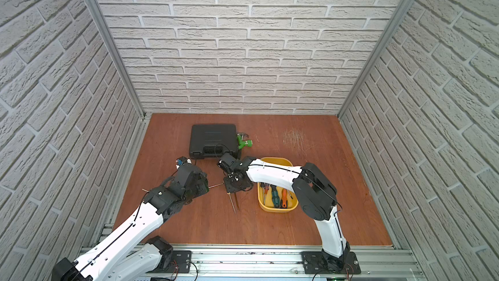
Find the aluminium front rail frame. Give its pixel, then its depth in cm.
(243, 268), 74.6 cm
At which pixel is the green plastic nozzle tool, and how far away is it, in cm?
(248, 143), 106.3 cm
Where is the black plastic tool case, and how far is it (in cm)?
(208, 141), 102.3 cm
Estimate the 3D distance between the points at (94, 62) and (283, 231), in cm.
101.7
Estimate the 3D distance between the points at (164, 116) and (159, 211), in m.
0.801
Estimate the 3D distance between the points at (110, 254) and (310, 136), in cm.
101.9
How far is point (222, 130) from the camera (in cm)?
109.3
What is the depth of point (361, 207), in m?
0.899
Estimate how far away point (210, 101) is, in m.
1.199
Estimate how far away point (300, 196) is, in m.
0.524
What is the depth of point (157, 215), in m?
0.507
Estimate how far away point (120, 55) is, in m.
0.977
